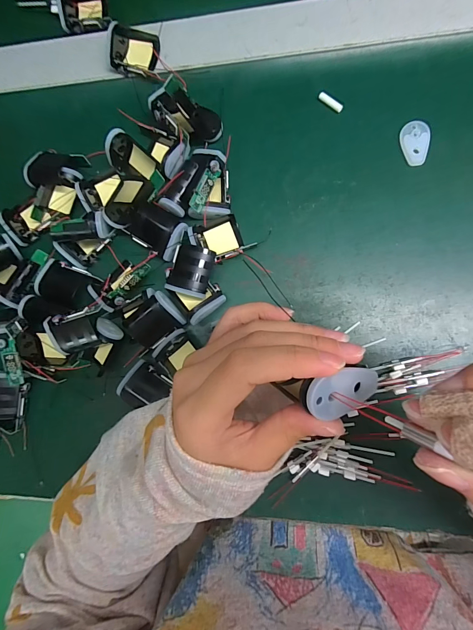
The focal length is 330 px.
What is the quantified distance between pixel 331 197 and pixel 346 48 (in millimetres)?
127

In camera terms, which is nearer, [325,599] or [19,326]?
[325,599]

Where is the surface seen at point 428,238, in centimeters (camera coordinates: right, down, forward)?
(15.5, -6.1, 26.1)

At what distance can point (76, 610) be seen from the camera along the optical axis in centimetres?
22.1

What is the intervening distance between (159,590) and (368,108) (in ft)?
1.404

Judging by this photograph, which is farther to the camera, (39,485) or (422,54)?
(39,485)

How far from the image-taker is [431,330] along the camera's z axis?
0.258 metres

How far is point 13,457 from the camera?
30.4cm

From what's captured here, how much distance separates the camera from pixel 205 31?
29.7 centimetres

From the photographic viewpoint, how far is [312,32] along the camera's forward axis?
28.2 cm

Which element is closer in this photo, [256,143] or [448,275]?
[448,275]

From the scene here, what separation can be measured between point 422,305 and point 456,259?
0.045 metres

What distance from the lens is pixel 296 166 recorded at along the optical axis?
0.282m

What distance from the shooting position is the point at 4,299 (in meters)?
0.282

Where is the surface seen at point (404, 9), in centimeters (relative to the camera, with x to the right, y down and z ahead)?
(14.0, -25.4, 27.0)

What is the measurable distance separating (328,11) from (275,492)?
1.341 feet

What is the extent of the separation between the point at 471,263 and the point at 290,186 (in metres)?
0.157

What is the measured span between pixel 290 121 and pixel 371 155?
0.247 feet

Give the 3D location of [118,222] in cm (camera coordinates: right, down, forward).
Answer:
(-10.2, -8.0, 28.1)

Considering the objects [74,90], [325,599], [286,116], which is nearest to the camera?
[325,599]

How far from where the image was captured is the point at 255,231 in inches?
11.11

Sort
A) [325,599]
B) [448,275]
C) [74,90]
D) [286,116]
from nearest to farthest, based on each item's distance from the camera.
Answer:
[325,599] < [448,275] < [286,116] < [74,90]

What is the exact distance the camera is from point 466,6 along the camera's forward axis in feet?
0.860
